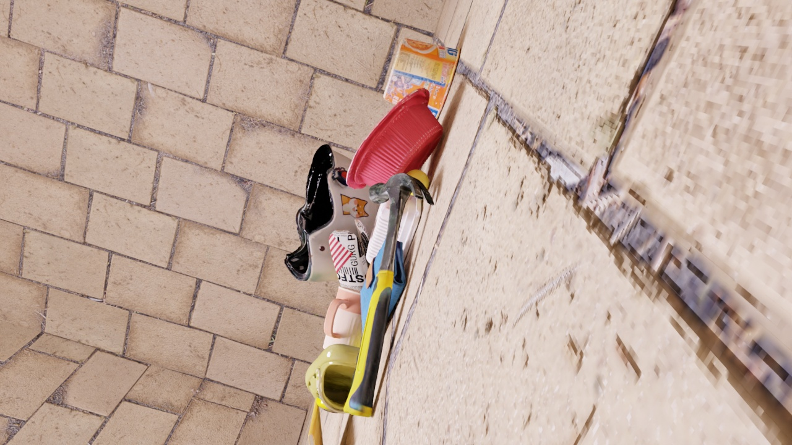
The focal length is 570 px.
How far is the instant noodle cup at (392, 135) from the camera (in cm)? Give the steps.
Opposite edges: (429, 92), (347, 185)
Physical span ≈ 19.4 cm
Span in the image = √((429 - 347)² + (185 - 92)²) = 124 px
Distance = focal length · physical span / span in the image = 570 · 19.4 / 124 = 89.2 cm
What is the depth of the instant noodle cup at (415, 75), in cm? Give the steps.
Opposite edges: (457, 49), (435, 117)
Physical span ≈ 13.8 cm
Span in the image = √((457 - 435)² + (117 - 49)²) = 71 px
Distance = focal length · physical span / span in the image = 570 · 13.8 / 71 = 110.8 cm
